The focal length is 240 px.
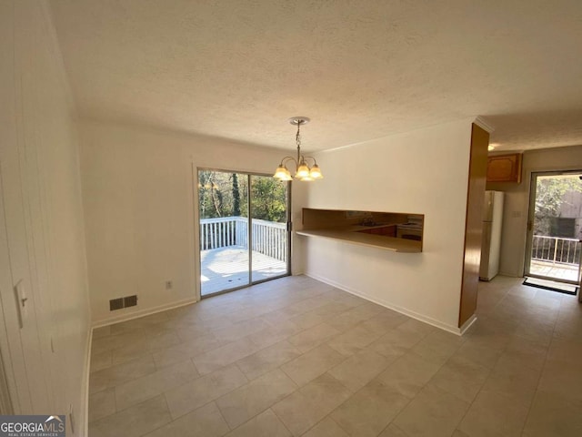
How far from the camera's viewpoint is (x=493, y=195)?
454 cm

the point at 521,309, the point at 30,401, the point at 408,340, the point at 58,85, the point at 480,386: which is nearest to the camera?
the point at 30,401

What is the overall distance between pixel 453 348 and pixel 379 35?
2.94m

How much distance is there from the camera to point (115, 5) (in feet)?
3.65

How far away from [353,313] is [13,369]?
128 inches

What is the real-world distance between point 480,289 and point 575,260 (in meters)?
2.10

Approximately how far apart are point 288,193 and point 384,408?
11.4ft

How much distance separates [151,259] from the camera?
323cm

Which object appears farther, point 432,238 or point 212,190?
point 212,190

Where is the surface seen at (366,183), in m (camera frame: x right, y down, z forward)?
(1.15, -0.53, 3.66)

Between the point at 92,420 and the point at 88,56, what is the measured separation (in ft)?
7.99

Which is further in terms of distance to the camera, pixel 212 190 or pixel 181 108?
pixel 212 190

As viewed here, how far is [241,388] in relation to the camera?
6.57ft

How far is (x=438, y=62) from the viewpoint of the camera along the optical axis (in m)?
1.55

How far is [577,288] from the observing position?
4109mm

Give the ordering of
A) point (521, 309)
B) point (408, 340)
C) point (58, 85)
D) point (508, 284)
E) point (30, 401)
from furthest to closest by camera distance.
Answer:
point (508, 284)
point (521, 309)
point (408, 340)
point (58, 85)
point (30, 401)

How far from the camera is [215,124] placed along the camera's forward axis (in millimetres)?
2844

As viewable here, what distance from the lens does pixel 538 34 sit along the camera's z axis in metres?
1.28

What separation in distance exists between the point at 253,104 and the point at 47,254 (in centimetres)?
184

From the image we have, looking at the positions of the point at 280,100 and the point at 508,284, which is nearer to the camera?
the point at 280,100

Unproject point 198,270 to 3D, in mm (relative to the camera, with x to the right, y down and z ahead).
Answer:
(-1386, 785, 3635)

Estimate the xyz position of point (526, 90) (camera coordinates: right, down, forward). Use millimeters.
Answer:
(1883, -1023, 1939)

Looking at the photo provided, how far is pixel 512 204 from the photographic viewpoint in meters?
4.82
